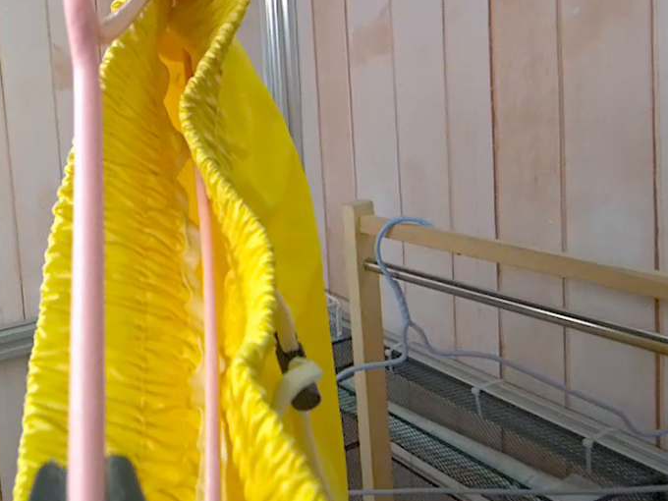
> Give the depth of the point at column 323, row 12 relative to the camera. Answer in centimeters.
approx. 89.1 cm
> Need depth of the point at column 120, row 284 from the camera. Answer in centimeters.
approx. 12.1 cm
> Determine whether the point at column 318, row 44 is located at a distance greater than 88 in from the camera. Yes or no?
no
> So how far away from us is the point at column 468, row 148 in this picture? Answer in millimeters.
approx. 805 mm
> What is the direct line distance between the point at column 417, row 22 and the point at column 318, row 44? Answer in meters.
approx. 0.155 m
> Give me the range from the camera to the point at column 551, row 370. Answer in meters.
approx. 0.804 m
